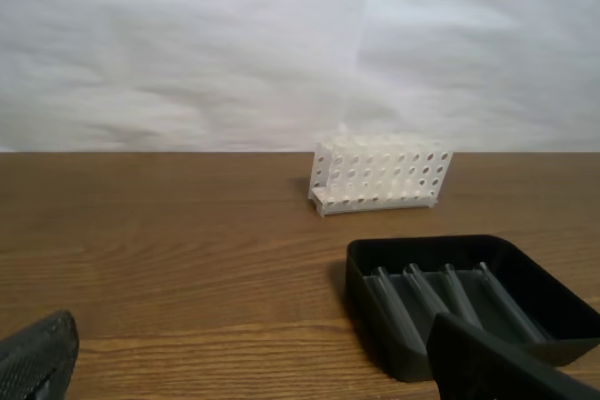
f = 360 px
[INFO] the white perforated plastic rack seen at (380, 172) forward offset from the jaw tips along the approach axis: 0.38 metres
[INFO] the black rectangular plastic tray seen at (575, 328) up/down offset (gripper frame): 0.16 metres down
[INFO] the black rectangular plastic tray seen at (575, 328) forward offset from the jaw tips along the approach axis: 0.16 metres
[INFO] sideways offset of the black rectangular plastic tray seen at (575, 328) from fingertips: 0.27 metres to the right
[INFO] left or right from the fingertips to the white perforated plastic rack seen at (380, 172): right
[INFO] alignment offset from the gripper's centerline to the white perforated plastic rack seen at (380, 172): 0.16 metres to the right, 0.10 metres down
